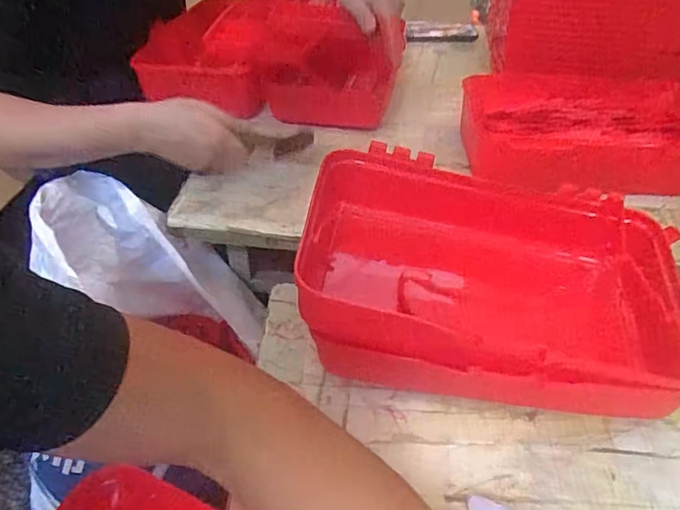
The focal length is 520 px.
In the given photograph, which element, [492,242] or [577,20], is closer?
[492,242]

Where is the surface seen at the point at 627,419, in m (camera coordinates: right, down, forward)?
(0.268, 0.154, 0.479)

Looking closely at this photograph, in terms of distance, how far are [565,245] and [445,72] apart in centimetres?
64.0

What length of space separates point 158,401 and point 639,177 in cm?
67.4

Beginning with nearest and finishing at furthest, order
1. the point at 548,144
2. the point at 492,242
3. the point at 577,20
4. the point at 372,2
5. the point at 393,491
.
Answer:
the point at 393,491
the point at 492,242
the point at 548,144
the point at 372,2
the point at 577,20

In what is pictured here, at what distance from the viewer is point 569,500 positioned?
16.92 inches

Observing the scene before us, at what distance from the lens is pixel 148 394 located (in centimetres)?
28.2

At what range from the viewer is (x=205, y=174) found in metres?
0.734

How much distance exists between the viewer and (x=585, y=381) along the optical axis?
1.389 ft

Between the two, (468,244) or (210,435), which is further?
(468,244)

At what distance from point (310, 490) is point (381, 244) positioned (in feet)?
1.124

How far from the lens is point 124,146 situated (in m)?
0.715

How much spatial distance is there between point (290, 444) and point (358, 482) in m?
0.044

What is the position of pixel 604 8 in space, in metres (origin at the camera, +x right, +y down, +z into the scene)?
(0.465, -0.434, 0.904)

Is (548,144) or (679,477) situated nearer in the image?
(679,477)

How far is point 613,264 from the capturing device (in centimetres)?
55.6

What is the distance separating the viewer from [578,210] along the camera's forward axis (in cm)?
53.9

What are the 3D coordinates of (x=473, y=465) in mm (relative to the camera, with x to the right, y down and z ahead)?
(117, 184, 452)

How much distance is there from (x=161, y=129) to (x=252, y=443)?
52.1 centimetres

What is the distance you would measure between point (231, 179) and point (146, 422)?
493mm

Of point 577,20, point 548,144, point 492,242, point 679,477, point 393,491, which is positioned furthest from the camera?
point 577,20

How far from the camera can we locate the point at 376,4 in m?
0.749

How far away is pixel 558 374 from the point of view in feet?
1.388
